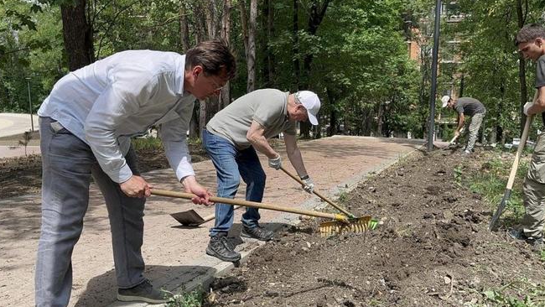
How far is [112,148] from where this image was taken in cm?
259

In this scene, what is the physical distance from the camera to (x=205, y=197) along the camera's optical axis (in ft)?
10.4

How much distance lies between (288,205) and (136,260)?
3.47 m

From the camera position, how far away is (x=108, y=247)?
4.62 m

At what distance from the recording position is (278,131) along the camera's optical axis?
462cm

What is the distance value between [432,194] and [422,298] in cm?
415

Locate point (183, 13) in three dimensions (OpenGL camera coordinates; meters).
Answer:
(-2.68, 4.22, -14.61)

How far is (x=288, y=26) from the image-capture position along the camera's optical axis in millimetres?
22201

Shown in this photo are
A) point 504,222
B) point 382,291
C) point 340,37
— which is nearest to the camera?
point 382,291

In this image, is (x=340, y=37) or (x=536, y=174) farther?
(x=340, y=37)

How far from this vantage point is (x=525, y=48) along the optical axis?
450cm

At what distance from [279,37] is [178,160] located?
17.5 metres

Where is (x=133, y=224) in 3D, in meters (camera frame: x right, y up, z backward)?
(-0.91, -0.47, -3.22)

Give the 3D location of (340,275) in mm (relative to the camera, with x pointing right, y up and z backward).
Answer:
(544, -969, -3878)

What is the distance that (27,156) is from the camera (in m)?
13.3

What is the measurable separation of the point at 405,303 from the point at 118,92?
224 cm

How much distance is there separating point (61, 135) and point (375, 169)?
7.91 m

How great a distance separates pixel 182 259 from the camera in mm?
4237

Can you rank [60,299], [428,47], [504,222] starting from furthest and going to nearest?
[428,47] → [504,222] → [60,299]

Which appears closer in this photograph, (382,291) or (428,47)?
(382,291)

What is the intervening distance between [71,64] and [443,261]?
25.5ft

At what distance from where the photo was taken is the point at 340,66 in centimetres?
2086

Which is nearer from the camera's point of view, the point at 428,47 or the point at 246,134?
the point at 246,134
